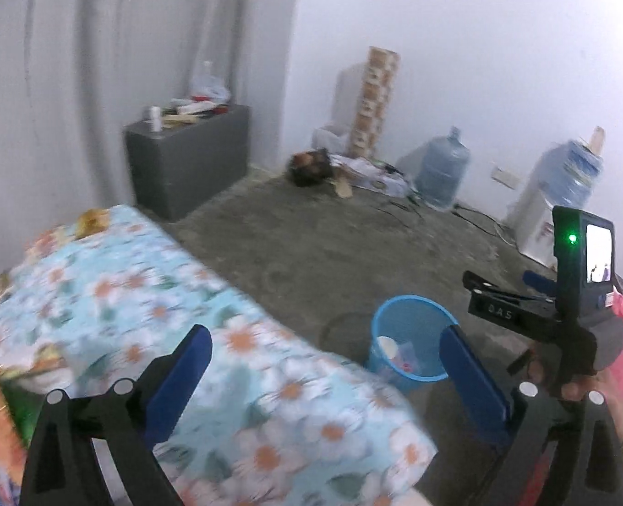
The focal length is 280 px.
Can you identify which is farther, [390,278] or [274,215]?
[274,215]

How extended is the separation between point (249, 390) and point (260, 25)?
1528 millimetres

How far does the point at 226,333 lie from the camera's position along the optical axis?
0.928ft

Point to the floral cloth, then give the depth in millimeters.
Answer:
(138, 310), 285 millimeters

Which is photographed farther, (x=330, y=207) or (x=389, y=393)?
(x=330, y=207)

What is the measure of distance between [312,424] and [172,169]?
3.540 feet

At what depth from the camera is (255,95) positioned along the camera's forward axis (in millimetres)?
1319

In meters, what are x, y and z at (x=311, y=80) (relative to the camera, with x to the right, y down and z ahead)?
(-0.006, -0.955, 1.365)

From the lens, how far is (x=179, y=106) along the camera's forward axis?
105.8cm

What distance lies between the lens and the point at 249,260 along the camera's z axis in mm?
1019

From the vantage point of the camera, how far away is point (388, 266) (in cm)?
109.1

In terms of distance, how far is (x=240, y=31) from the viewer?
1129mm

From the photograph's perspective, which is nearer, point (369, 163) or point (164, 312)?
point (164, 312)

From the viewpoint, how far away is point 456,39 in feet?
3.45

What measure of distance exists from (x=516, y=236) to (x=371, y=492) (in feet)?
5.81

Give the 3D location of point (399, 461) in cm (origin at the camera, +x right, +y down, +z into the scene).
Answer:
(8.1, 19.6, 20.3)

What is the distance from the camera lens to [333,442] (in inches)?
8.26

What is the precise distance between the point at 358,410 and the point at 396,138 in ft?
5.40
